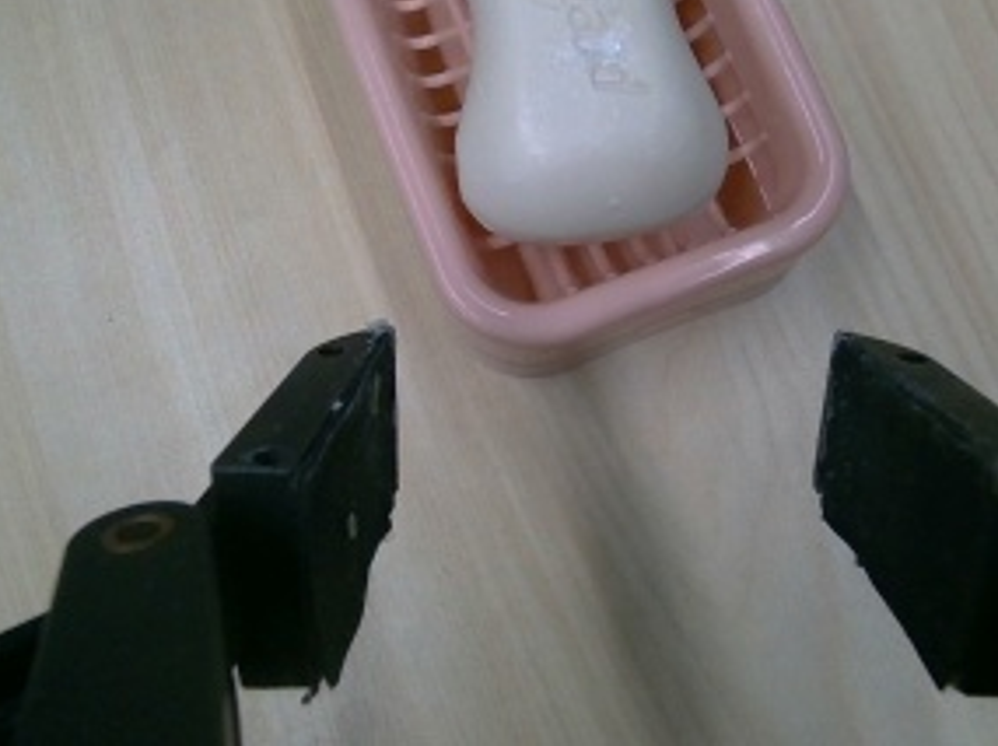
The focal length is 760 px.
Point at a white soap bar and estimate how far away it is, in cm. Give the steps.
Location: (590, 127)
Edges: (470, 78), (693, 55)
Size in pixels = sqrt((693 - 470)^2 + (78 - 55)^2) = 224 px
Physical size: about 4.0 cm
Distance = focal length * physical size / size in pixels = 760 * 4.0 / 224 = 13.6 cm
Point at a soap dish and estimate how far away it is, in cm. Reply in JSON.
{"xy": [516, 278], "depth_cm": 15.8}
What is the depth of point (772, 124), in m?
0.16
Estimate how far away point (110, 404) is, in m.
0.17
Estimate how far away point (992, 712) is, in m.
0.16
